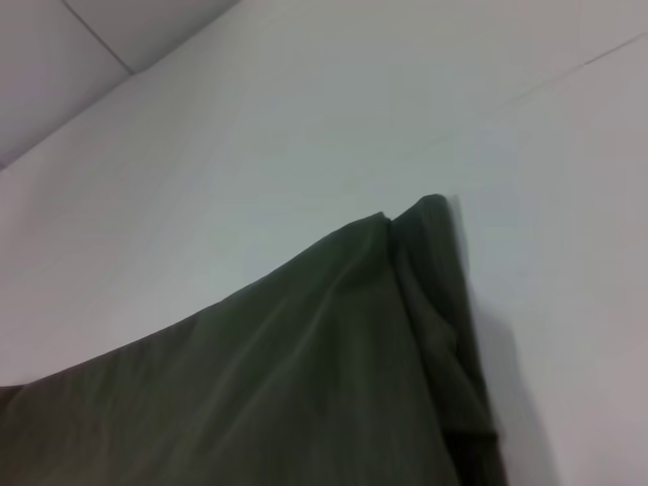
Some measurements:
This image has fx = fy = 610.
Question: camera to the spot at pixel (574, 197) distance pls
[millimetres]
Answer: 305 mm.

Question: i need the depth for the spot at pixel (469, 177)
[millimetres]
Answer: 363 mm.

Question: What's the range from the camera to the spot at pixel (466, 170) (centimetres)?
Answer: 36.9 cm.

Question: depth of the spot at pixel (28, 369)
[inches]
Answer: 21.9 in.

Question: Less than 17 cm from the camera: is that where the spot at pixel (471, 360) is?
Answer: Nope.

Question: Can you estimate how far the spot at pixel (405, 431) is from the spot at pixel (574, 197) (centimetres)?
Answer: 14.2 cm.

